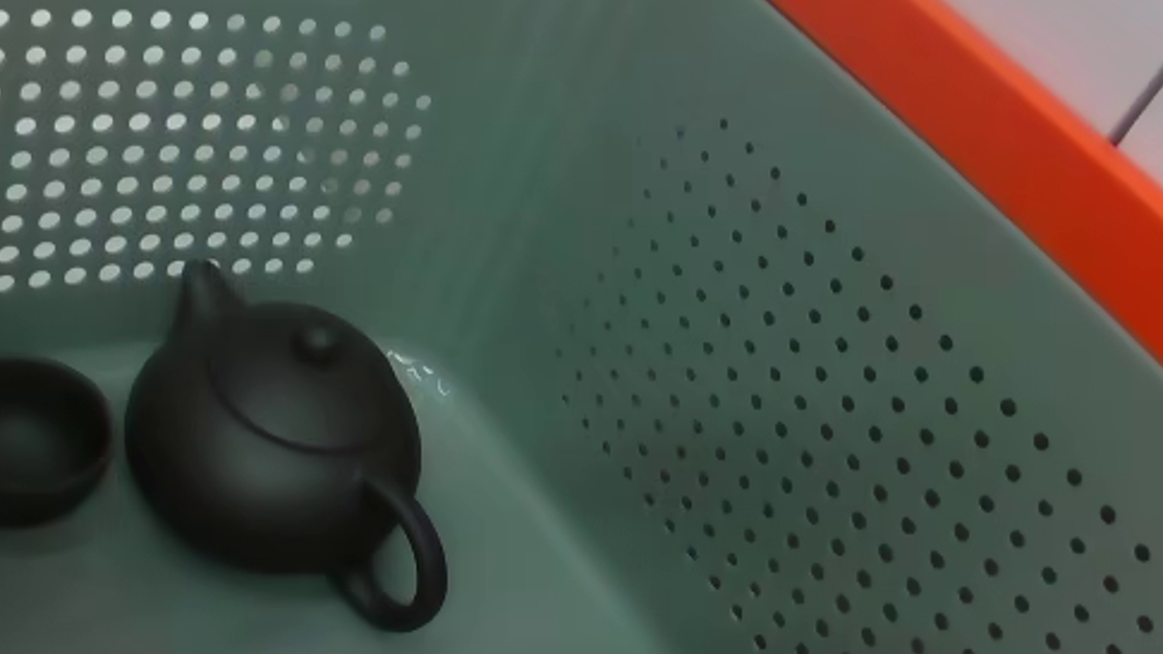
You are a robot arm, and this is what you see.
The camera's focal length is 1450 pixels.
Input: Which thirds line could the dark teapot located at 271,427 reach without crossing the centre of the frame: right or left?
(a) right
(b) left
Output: (b)
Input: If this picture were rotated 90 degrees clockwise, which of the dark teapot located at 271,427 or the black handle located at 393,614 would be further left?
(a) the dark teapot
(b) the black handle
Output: (b)
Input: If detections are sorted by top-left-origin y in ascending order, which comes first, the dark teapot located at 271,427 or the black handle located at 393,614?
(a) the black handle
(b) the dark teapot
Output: (b)
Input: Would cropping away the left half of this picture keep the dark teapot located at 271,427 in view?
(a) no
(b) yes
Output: (a)
